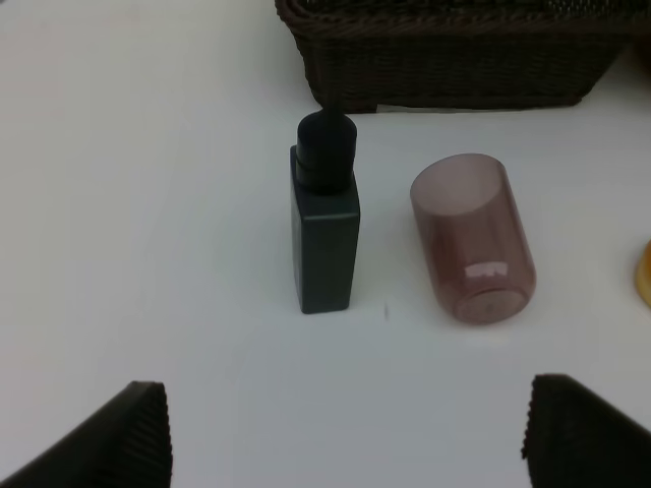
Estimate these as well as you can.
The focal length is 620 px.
A straight line from the dark brown basket at (403, 53) to the bottle at (323, 188) would be 198 mm long.
The bottle at (323, 188) is roughly 36 mm across.
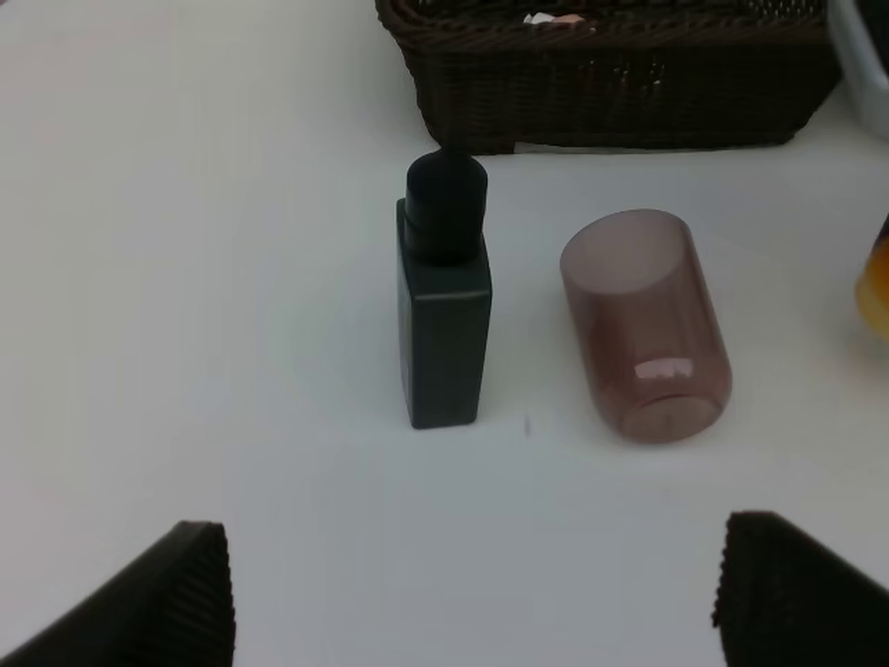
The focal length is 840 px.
A straight line from the bottle at (442, 256) to the dark brown basket at (653, 72) would be 225 mm long.
